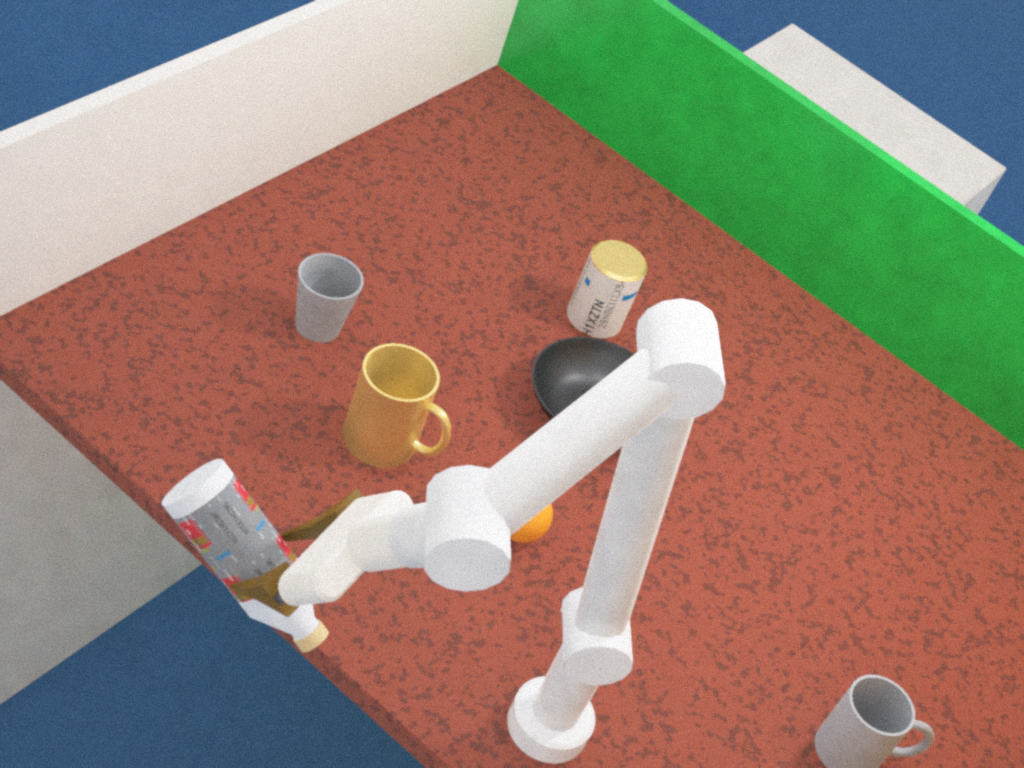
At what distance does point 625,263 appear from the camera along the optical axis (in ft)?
6.78

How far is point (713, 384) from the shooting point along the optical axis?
1.28 meters

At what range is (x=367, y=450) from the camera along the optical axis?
186.0 centimetres

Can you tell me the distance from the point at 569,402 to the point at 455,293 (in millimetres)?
214

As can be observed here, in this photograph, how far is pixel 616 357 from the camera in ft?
6.76

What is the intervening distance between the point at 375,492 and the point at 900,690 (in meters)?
0.60

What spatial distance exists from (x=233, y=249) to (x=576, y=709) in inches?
29.92

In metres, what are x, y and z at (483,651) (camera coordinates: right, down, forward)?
(-0.030, 0.280, 1.742)

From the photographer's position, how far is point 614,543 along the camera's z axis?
4.752ft

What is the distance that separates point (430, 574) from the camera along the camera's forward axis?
1241 millimetres

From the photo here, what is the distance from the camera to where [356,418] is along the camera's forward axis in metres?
1.85

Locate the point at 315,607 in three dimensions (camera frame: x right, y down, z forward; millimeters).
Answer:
(-203, 231, 1722)

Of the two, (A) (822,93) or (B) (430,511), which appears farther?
(A) (822,93)

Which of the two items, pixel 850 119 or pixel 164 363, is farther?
pixel 850 119

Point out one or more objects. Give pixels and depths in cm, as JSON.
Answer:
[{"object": "can", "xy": [606, 289], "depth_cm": 206.0}]

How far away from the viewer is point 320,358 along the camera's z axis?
1966 millimetres

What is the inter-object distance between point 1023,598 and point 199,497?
3.516 ft
